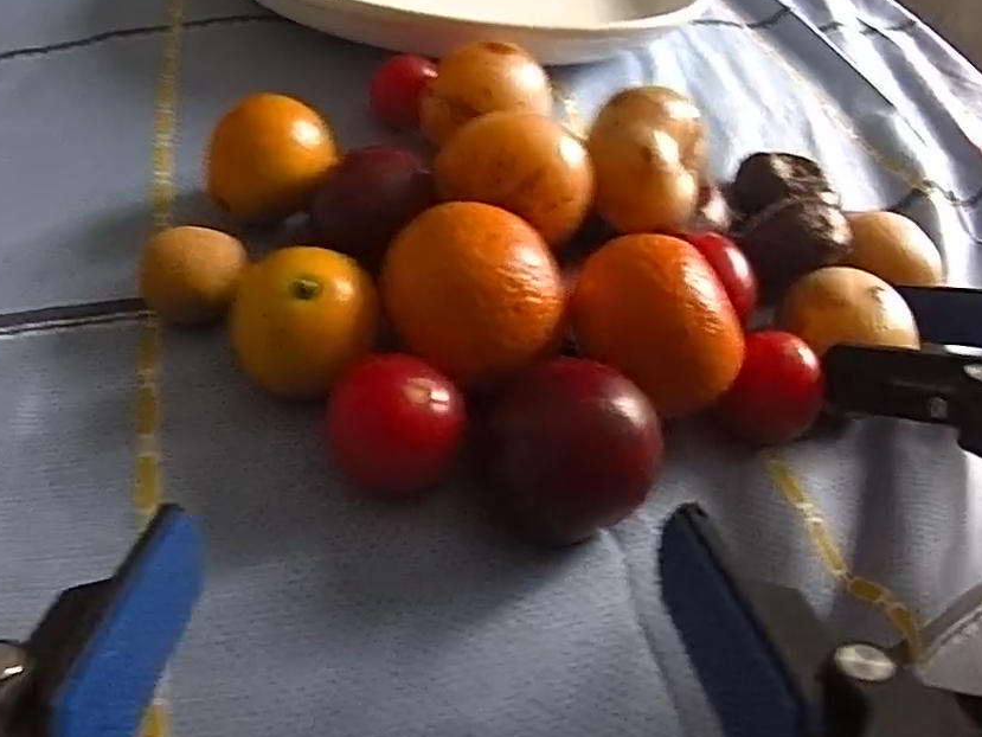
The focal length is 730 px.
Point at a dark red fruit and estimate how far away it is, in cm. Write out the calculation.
Position in the image: (572, 439)
Edges: (489, 487), (652, 405)
Size in pixels = √((652 − 489)² + (487 − 405)²) = 182 px
Real size ≈ 3.7 cm
Distance = focal length × real size ÷ size in pixels = 730 × 3.7 ÷ 182 = 14.8 cm
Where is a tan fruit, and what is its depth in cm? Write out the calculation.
Position in the image: (191, 268)
Edges: (193, 226), (193, 324)
Size in pixels = 324 − 226 = 98 px
Real size ≈ 2.5 cm
Distance = focal length × real size ÷ size in pixels = 730 × 2.5 ÷ 98 = 18.6 cm
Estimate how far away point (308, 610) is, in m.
0.139
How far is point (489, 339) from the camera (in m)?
0.156
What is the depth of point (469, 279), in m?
0.156
